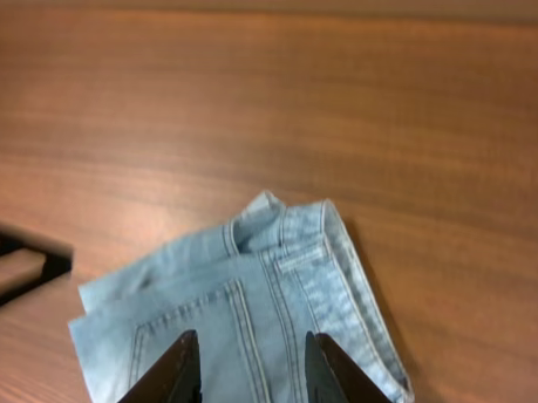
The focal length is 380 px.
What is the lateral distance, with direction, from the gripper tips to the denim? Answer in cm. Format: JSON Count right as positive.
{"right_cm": -0.6}
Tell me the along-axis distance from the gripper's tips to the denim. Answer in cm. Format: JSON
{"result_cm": 20.9}
